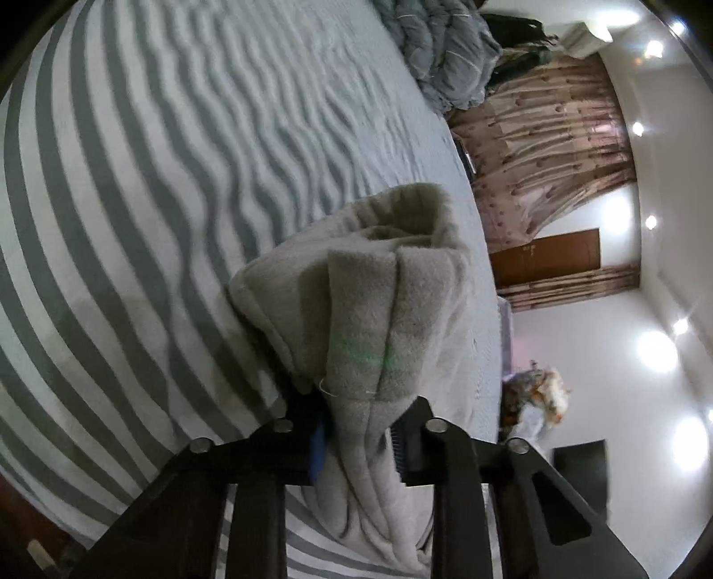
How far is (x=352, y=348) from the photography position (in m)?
0.080

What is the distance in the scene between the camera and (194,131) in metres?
0.078

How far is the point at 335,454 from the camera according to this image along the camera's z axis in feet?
0.310

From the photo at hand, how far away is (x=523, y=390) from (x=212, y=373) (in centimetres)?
247.2

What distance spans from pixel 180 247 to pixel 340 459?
0.098 m

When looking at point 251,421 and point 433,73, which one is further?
point 433,73

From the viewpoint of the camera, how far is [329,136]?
157 mm

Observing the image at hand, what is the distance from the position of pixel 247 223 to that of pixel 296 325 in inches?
1.91

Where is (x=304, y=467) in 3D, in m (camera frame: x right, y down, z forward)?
(-0.015, 0.045, 0.063)

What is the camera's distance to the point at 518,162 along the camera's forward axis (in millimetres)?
2577

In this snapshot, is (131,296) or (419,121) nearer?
(131,296)

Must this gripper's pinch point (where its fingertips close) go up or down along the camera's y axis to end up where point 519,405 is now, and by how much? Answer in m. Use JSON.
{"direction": "down", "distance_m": 0.835}

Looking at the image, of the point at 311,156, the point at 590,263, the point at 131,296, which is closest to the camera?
the point at 131,296

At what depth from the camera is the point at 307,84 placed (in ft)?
0.466

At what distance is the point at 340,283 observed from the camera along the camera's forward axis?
0.078 meters

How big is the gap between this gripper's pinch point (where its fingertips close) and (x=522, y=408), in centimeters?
229.3

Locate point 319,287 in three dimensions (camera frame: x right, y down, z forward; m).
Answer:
(-0.012, -0.004, 0.086)

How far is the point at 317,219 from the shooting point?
142mm

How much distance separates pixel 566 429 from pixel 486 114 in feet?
11.349

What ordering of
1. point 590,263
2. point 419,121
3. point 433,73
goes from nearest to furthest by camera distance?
1. point 419,121
2. point 433,73
3. point 590,263

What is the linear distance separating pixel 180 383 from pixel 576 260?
427.9cm

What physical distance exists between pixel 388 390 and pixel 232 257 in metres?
0.074

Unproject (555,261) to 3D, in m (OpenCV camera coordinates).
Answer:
(2.744, -0.548, 3.081)

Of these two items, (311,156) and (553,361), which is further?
(553,361)

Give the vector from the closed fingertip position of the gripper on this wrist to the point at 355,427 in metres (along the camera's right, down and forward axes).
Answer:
(-0.001, 0.008, -0.045)

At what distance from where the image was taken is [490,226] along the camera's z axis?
319.6 cm

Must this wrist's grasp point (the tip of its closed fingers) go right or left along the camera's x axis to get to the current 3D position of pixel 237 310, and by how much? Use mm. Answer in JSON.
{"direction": "left", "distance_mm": 46}
